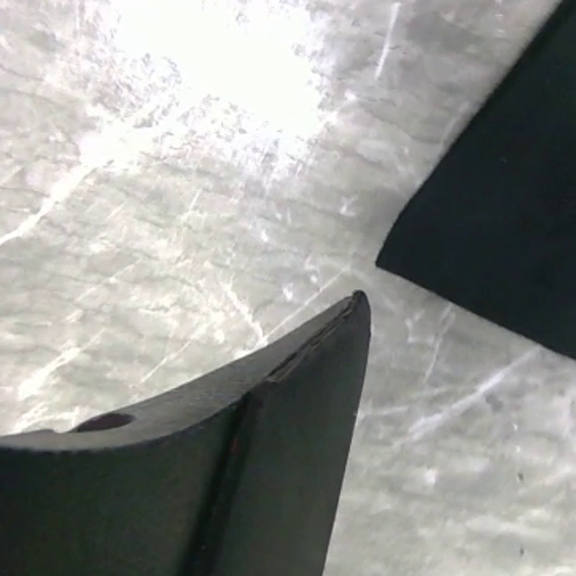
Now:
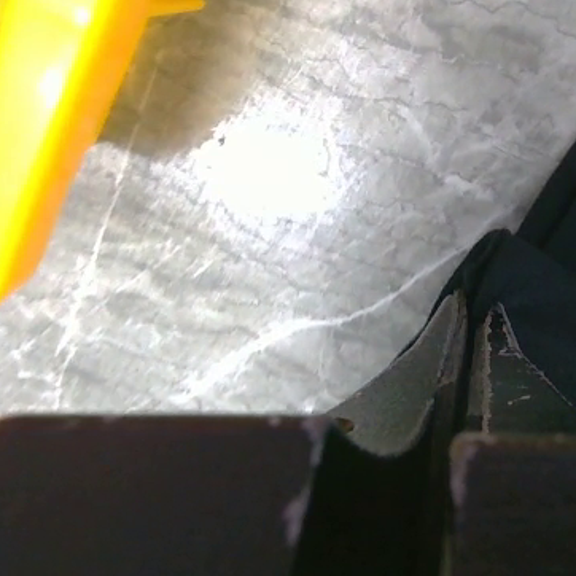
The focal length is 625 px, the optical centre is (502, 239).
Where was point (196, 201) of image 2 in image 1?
out of view
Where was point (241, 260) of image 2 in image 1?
out of view
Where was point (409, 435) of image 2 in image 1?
on the gripper
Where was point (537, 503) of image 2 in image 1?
on the gripper
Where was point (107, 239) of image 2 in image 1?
out of view
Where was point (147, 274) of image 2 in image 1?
out of view
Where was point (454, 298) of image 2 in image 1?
on the gripper
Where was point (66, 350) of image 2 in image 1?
out of view
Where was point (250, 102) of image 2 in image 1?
out of view
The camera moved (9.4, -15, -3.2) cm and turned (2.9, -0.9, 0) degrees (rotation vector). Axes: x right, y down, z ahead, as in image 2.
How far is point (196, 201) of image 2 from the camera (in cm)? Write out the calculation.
Match in image 1: out of view, so can't triangulate
Depth by eye ≈ 15.6 cm
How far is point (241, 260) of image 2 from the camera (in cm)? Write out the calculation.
Match in image 1: out of view, so can't triangulate
Depth by eye ≈ 16.4 cm
